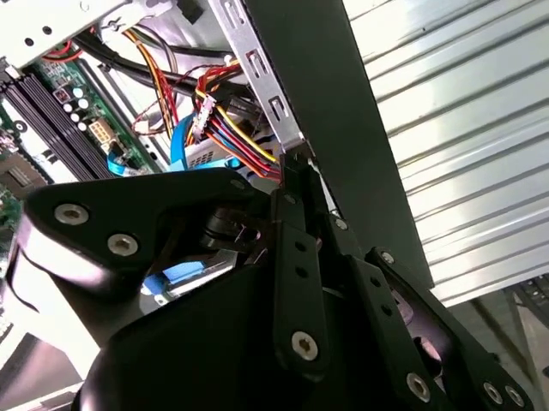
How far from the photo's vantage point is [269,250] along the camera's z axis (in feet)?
0.31

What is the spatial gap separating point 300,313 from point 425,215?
1.235 feet

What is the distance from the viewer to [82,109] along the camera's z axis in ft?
0.99

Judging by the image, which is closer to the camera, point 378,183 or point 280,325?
point 280,325

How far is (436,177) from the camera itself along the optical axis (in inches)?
14.92

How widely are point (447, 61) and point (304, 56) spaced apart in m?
0.24

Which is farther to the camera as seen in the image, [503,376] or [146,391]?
[503,376]

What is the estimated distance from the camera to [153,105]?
12.32 inches

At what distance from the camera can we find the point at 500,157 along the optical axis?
0.37 m

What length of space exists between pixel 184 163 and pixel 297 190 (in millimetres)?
57

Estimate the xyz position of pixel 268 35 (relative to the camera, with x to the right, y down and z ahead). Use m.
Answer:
(-0.002, -0.070, 0.140)

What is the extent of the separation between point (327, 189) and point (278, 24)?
3.32 inches

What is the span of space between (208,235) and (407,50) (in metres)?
0.29

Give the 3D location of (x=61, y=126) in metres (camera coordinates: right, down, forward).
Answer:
(-0.193, -0.071, 0.305)

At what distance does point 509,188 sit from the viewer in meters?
0.39

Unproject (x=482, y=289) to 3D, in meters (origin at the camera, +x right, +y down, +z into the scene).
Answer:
(0.290, 0.120, 0.466)

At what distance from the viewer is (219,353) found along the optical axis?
64mm

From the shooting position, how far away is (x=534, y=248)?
43.4cm

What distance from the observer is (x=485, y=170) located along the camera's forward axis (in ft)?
1.23

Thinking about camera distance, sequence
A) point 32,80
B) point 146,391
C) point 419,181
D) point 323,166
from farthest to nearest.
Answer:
point 419,181, point 32,80, point 323,166, point 146,391

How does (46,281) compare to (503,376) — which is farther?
(503,376)

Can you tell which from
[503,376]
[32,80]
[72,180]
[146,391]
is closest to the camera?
[146,391]

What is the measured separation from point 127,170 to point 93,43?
0.10m
